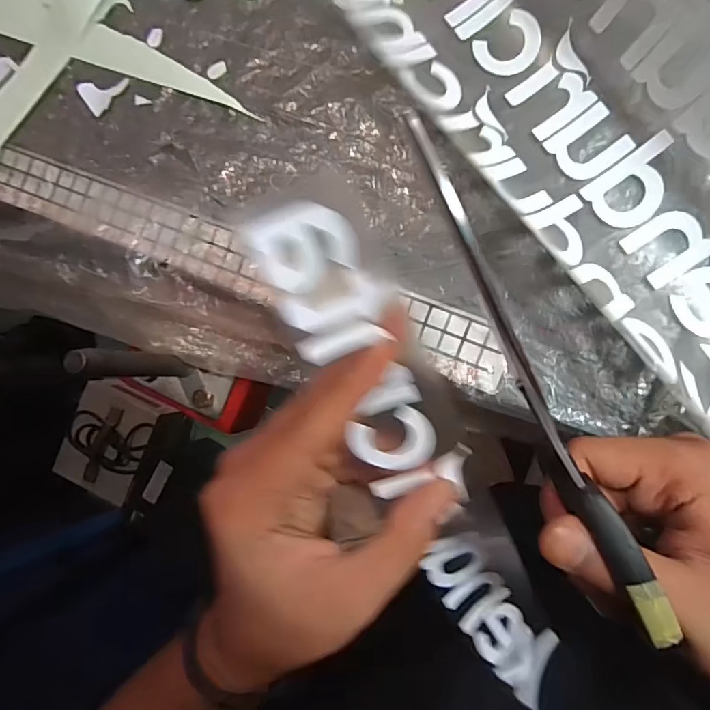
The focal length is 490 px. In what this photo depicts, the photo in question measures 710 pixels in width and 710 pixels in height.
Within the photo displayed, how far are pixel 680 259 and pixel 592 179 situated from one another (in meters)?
0.053

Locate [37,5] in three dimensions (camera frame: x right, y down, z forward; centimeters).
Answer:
(-17.9, -19.8, 28.0)

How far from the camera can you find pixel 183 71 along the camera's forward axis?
10.40 inches

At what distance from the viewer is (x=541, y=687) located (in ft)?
0.915

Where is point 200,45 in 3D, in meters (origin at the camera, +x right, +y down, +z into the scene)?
(-0.083, -0.167, 0.263)

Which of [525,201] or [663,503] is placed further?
[525,201]

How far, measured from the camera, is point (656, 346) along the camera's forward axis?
0.201 meters

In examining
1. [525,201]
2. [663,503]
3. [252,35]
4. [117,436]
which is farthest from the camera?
[117,436]

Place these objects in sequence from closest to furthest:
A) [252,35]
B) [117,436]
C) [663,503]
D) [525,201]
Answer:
[663,503] < [525,201] < [252,35] < [117,436]

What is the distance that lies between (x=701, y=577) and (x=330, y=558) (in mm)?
134

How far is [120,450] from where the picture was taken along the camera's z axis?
3.422ft

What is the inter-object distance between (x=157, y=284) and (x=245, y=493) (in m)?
0.125

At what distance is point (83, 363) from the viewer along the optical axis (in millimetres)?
203

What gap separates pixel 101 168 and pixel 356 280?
0.187 meters

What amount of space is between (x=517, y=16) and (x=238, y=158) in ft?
0.502

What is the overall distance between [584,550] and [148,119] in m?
0.289

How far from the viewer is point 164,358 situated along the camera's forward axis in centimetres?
25.5

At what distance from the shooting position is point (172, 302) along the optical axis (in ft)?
0.840

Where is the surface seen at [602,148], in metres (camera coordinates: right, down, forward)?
(0.115, -0.096, 0.220)

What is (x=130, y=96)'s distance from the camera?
26.9 centimetres

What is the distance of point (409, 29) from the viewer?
233 mm

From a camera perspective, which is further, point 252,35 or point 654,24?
point 252,35

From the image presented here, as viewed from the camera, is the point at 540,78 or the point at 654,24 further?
the point at 540,78
